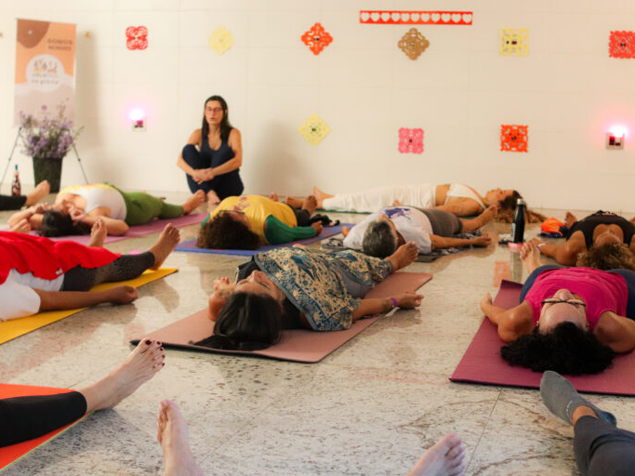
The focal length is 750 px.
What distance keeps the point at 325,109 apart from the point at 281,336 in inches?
224

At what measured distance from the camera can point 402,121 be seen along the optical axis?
8298 mm

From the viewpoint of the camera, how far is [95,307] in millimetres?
3623

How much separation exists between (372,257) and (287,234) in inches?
53.9

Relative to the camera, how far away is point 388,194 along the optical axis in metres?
7.46

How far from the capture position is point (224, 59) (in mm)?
8686

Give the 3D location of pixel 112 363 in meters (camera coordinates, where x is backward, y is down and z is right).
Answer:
(-2.80, 0.47, -0.77)

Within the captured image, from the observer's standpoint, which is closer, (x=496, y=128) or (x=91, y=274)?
(x=91, y=274)

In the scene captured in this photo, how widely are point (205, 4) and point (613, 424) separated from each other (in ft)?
24.8

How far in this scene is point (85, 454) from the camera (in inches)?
80.8

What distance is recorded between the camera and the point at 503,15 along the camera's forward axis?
26.2ft

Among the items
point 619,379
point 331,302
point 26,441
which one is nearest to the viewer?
point 26,441

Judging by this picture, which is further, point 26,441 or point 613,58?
point 613,58

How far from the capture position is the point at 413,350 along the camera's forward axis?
3.04 metres

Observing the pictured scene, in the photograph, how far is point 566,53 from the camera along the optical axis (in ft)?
25.9

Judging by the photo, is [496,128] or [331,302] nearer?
[331,302]

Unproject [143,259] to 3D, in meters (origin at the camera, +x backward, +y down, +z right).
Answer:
(-4.14, 0.12, -0.96)

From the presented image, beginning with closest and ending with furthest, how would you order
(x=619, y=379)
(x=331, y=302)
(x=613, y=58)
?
1. (x=619, y=379)
2. (x=331, y=302)
3. (x=613, y=58)

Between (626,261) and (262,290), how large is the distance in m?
2.34

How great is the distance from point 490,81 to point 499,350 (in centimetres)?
563

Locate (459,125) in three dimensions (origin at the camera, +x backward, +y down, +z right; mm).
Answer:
(-8179, -1233, 1552)

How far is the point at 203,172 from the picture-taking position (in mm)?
7899

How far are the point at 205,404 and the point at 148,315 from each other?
1.17 metres
